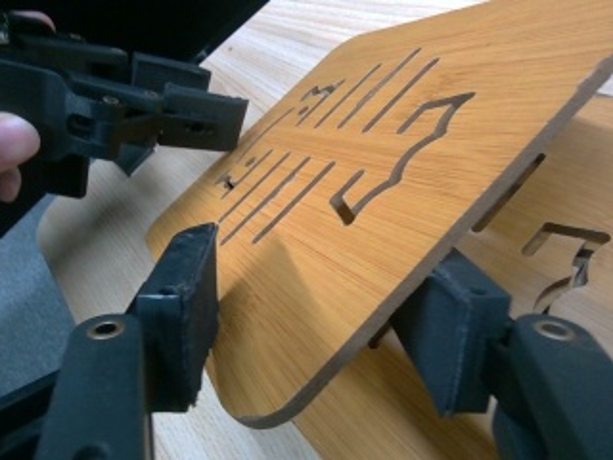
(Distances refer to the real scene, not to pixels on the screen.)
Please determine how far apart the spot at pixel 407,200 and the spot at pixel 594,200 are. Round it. 6 cm
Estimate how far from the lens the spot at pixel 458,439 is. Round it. 10 cm
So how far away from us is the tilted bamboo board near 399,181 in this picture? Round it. 11 cm
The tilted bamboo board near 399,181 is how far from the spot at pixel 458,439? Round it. 7 cm
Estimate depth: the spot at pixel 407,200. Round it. 11 cm
